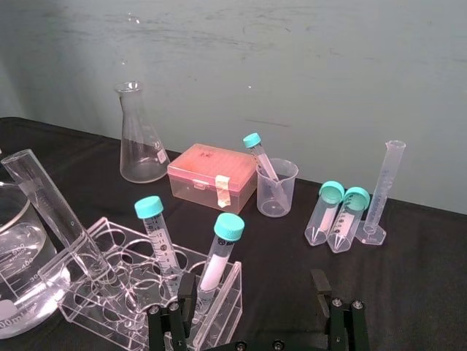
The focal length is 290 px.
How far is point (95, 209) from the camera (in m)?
0.423
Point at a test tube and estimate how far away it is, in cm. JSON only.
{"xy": [331, 190], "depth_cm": 41.7}
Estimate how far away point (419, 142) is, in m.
0.601
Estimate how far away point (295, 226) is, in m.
0.391
